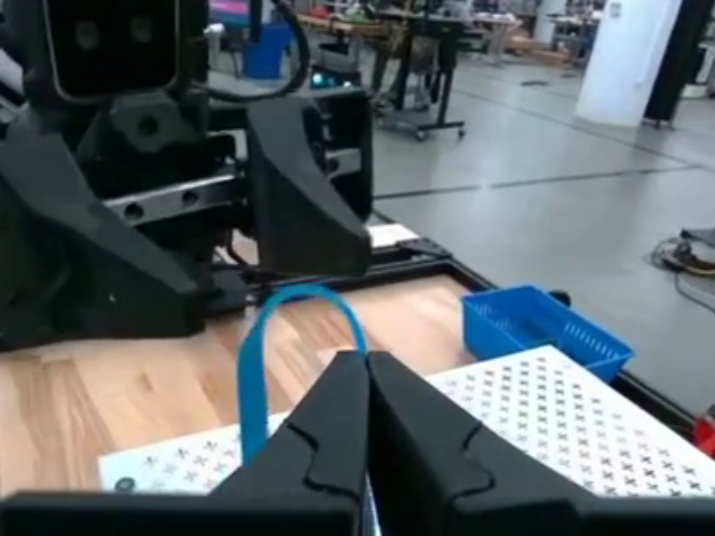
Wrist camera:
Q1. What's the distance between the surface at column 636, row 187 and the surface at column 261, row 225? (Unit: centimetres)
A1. 475.5 centimetres.

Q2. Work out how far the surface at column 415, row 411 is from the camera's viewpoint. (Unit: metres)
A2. 0.080 metres.

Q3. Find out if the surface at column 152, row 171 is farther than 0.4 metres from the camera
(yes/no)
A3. No.

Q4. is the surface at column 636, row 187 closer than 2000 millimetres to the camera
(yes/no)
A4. No.

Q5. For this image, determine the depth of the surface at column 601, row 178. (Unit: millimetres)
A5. 4556 millimetres.

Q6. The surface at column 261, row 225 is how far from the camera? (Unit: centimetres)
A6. 18.9 centimetres.

